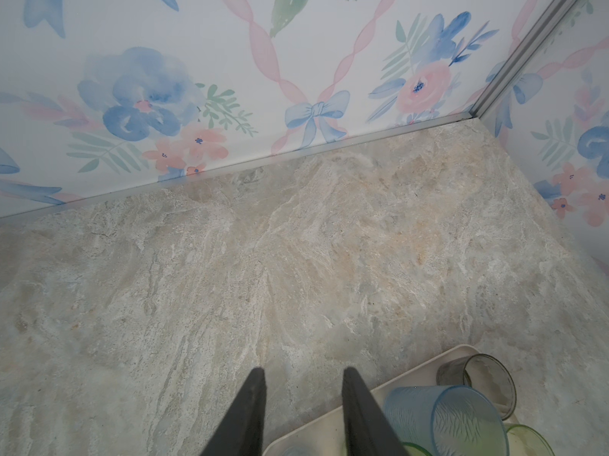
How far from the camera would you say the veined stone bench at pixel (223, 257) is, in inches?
Close to 17.7 inches.

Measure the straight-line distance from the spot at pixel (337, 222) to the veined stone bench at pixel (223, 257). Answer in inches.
Roughly 8.8 inches.

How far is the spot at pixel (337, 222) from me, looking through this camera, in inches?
Close to 20.1 inches.

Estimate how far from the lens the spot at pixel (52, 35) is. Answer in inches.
Its depth is about 11.7 inches.

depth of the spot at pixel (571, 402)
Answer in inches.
16.3 inches from the camera.

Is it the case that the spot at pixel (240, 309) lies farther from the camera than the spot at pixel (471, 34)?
No.

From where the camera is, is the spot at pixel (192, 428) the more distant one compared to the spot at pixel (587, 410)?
No.

